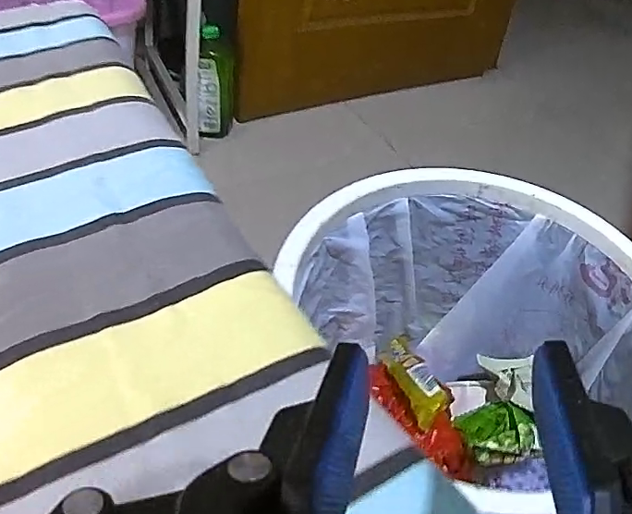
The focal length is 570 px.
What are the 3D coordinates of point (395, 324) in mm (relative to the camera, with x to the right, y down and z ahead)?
(61, 53, 444)

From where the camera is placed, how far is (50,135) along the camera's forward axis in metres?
0.294

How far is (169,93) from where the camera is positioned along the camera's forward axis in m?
1.232

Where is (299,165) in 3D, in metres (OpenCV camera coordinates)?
(-0.036, -0.185, 1.164)

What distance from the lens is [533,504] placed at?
0.209m

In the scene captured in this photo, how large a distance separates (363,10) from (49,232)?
1.122m

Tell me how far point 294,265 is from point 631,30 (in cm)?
265.7

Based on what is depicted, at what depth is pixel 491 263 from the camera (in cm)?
40.2

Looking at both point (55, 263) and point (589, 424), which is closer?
point (589, 424)

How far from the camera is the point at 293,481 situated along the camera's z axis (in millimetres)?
81

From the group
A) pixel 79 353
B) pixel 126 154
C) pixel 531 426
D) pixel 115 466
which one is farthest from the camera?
pixel 531 426

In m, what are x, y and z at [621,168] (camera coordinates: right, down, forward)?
(0.786, -0.225, 1.308)

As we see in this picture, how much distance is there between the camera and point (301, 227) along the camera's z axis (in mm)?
326

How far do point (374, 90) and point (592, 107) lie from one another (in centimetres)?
71.0

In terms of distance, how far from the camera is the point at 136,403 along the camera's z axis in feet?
0.626

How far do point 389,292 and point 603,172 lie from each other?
111.2cm

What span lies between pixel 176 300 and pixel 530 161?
47.98 inches

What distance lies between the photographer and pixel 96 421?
0.183m

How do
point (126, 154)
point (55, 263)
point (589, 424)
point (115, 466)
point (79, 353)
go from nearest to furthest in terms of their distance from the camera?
point (589, 424), point (115, 466), point (79, 353), point (55, 263), point (126, 154)

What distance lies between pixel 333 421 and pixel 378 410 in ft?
0.358

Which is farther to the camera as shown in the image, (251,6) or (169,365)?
(251,6)

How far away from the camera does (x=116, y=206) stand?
260 millimetres

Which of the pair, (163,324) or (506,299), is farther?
(506,299)
